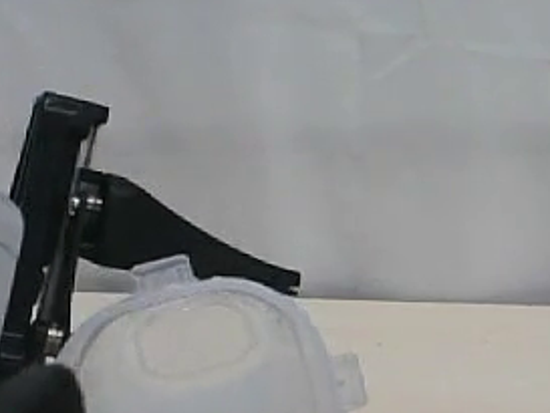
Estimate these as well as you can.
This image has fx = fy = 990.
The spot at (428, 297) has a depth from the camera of 66.9cm.
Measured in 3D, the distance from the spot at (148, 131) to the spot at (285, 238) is 11.6cm.
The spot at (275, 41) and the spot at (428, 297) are 20.0cm apart.
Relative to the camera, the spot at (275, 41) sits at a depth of 62.8cm.
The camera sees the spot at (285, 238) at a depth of 68.0cm.
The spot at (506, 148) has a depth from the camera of 61.4cm.
